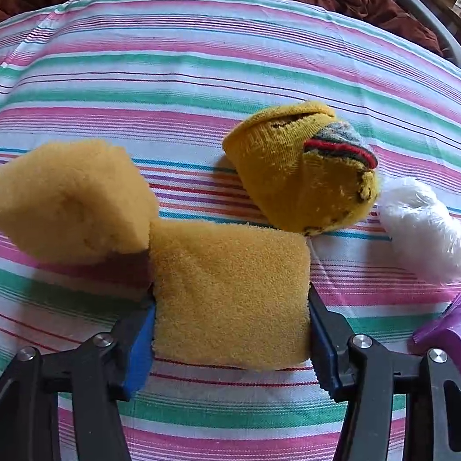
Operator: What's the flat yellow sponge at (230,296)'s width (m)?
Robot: My estimate is 0.058 m.
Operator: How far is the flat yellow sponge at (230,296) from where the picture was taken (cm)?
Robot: About 9.5 cm.
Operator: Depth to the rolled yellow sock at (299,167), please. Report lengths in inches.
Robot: I'd say 4.5 in.
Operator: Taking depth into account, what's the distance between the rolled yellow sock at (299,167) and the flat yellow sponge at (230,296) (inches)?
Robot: It's about 2.4 in.
